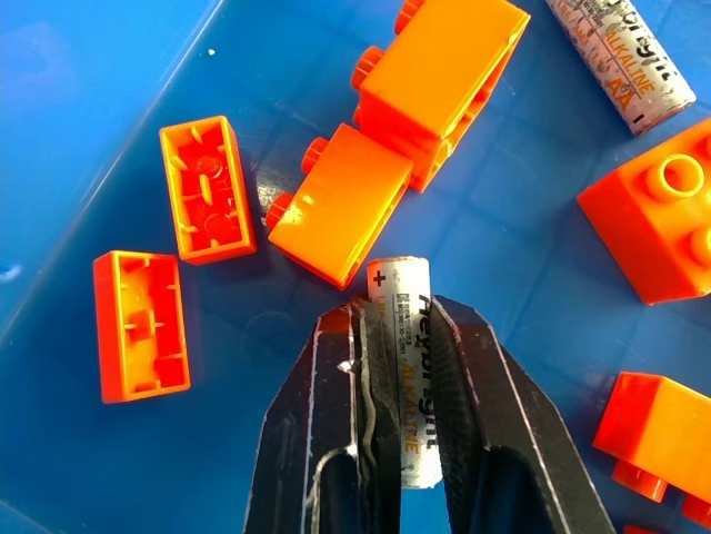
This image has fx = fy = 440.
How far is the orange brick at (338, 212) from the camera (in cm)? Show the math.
Real span ~ 3.3 cm
Endpoints: (304, 265), (382, 147)
Apparent span = sqrt((382 - 304)**2 + (265 - 147)**2) = 141 px
Distance = focal length * real span / apparent span = 440 * 3.3 / 141 = 10.3 cm
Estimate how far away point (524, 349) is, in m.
0.12
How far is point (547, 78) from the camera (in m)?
0.13
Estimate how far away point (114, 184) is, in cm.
12.1
